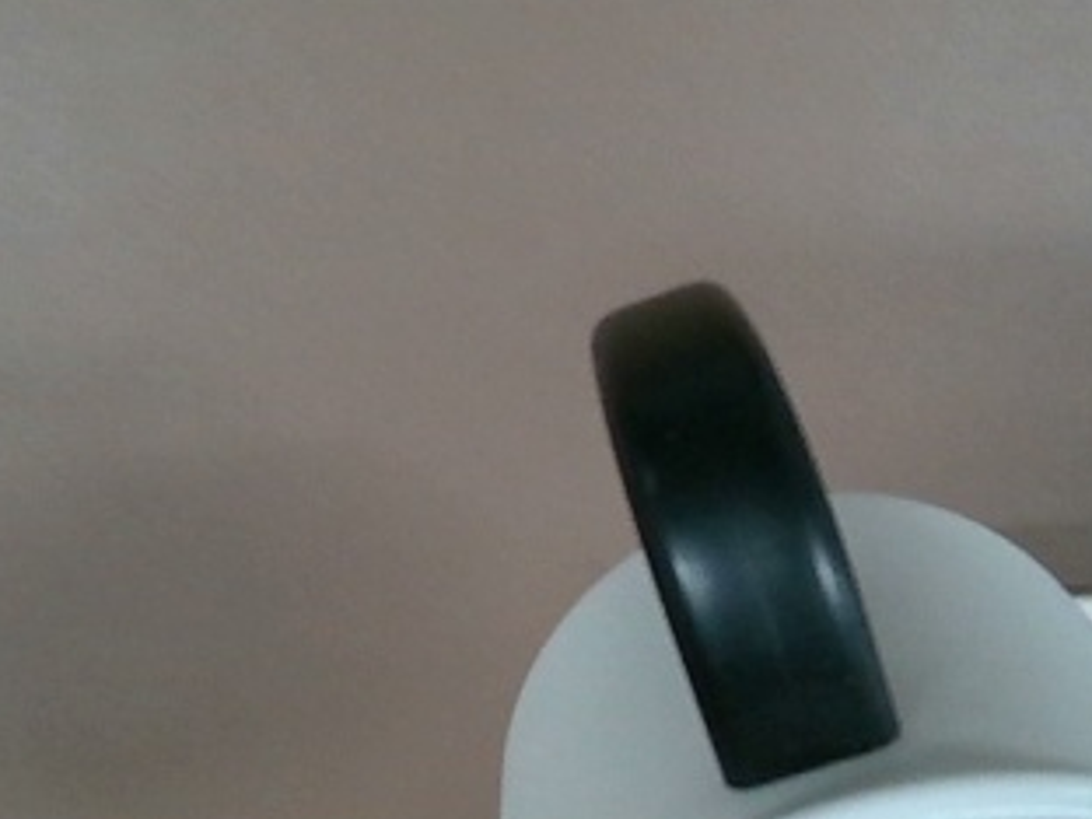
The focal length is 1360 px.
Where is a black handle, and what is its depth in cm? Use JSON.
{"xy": [708, 446], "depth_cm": 11.8}
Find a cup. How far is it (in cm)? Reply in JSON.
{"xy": [925, 754], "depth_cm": 11.8}
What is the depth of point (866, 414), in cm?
40.2
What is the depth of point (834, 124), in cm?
38.2
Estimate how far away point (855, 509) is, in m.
0.181
